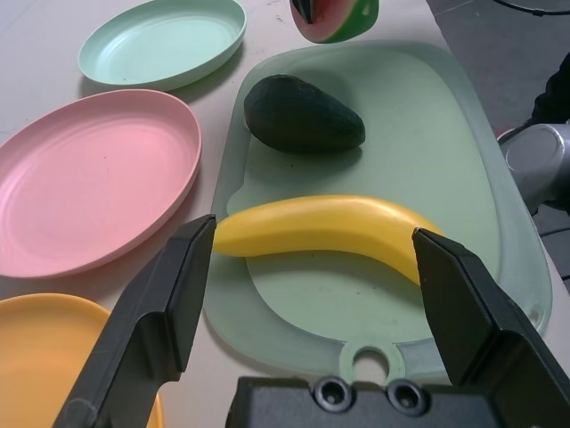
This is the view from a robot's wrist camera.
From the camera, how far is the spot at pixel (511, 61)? 1.456m
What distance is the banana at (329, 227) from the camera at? 0.196m
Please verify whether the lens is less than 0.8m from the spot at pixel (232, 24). Yep
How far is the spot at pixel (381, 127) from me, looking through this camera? 0.279m
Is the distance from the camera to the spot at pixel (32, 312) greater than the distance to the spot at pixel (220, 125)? Nope
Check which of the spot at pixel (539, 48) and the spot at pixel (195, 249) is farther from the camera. The spot at pixel (539, 48)
